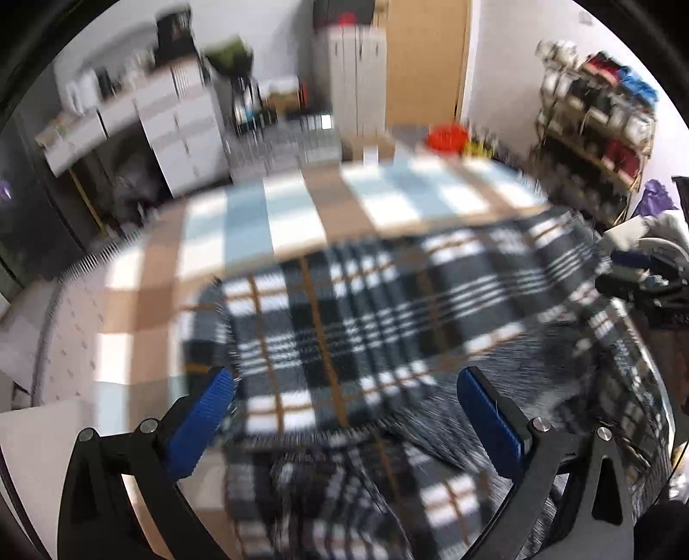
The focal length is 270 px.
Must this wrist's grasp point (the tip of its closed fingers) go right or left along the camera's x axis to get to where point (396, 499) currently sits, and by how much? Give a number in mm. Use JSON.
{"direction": "right", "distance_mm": 48}

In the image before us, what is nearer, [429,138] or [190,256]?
[190,256]

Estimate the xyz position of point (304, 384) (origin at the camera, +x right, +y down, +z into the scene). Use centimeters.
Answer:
(-4.2, 9.3, 26.2)

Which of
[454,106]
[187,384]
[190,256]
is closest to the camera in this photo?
[187,384]

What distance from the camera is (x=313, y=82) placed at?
3.644 ft

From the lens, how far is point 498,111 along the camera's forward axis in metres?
1.30

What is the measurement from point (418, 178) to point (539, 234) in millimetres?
254

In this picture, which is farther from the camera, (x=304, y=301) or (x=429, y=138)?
(x=429, y=138)

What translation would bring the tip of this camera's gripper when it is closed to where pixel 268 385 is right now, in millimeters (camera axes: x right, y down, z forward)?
(-80, 61, 130)

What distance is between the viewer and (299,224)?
39.9 cm

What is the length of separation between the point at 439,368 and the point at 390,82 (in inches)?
74.74

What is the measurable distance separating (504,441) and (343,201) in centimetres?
41.9

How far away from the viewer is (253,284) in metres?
0.33

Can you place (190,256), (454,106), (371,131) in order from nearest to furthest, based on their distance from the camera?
(190,256) → (371,131) → (454,106)

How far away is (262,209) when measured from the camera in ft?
1.40

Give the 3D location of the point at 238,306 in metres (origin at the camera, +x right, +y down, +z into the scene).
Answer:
(-0.131, 0.015, 0.308)

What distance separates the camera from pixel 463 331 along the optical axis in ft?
0.90

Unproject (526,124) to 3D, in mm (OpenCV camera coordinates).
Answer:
(1162, -1080, 1127)

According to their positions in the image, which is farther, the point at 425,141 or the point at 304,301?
the point at 425,141

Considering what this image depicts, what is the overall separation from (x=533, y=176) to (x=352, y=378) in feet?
4.96

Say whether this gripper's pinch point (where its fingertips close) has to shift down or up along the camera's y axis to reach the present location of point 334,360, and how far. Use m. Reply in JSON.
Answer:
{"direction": "down", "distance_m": 0.036}

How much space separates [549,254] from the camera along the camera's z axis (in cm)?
29.3

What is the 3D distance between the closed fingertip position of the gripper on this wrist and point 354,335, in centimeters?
16.0

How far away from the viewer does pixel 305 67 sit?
3.772ft

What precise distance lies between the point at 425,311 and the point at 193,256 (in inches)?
13.78

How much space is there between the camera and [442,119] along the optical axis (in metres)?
1.70

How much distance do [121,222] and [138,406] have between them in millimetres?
1533
